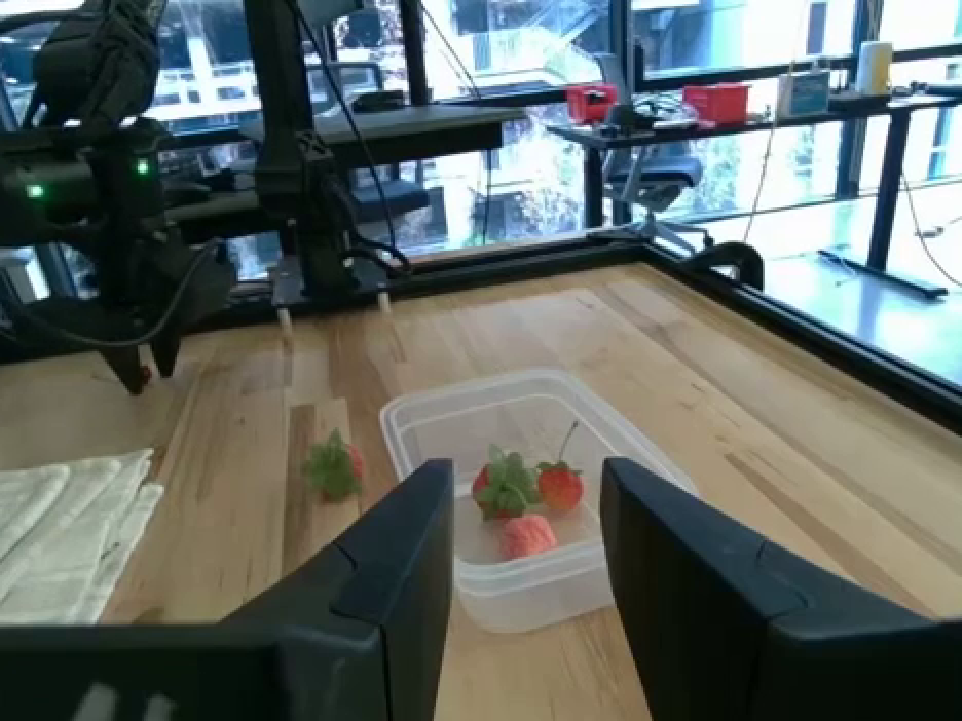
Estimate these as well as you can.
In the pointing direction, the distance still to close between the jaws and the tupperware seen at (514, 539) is 0.21 m.
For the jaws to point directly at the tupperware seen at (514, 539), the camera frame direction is down.
